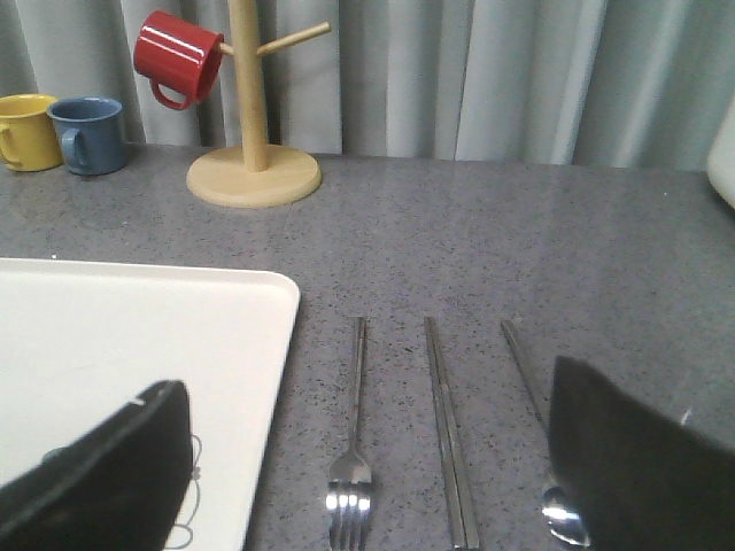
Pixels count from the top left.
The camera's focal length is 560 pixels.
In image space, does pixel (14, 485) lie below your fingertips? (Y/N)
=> Y.
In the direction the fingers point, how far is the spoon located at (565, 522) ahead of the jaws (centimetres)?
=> 14.3 cm.
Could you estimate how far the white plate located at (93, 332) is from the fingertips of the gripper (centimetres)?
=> 36.6 cm.
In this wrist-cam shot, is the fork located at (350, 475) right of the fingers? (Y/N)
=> N.
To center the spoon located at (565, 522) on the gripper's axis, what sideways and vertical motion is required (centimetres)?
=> Right 10.5 cm and down 17.0 cm.
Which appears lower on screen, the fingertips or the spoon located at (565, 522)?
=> The spoon located at (565, 522).
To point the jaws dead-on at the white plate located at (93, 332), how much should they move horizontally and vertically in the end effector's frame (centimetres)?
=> Left 20.5 cm and down 12.5 cm.
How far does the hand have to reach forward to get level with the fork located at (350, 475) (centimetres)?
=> 16.5 cm.
